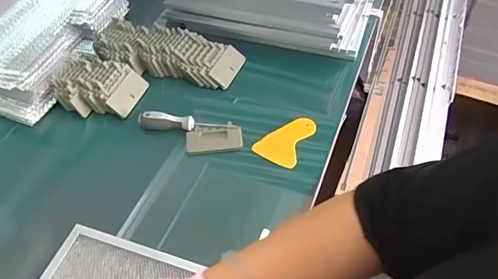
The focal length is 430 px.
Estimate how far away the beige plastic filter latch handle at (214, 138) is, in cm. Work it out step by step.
Opposite edges: (185, 139), (242, 135)
Physical size ≈ 9.1 cm
Size in the image = √((242 - 185)² + (139 - 135)²) = 57 px
Distance = focal length × physical size / size in the image = 430 × 9.1 / 57 = 68.6 cm
